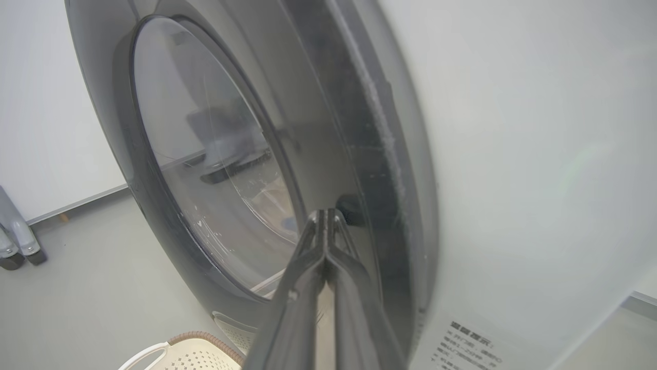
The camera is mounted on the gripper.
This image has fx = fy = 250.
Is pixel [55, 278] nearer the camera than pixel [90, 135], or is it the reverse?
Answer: pixel [55, 278]
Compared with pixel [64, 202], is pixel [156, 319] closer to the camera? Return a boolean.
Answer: true
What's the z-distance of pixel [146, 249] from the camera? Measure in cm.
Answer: 80.3 cm
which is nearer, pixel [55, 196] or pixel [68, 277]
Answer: pixel [68, 277]
